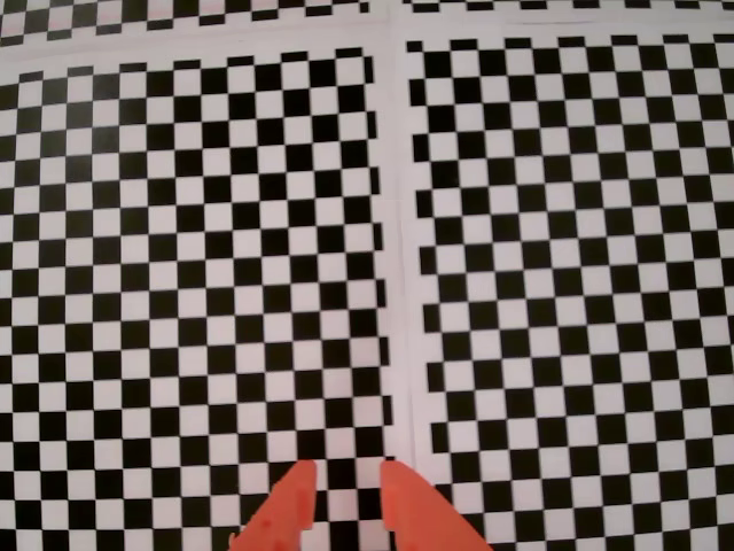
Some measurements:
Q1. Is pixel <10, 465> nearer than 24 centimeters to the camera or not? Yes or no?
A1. yes

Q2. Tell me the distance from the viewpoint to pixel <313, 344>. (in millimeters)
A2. 99 millimeters

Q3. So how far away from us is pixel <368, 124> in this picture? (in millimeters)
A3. 102 millimeters

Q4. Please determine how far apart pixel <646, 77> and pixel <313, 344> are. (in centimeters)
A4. 11.0 centimeters

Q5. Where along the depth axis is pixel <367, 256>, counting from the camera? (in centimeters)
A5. 10.0 centimeters

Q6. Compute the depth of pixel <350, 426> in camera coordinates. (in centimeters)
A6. 9.8 centimeters

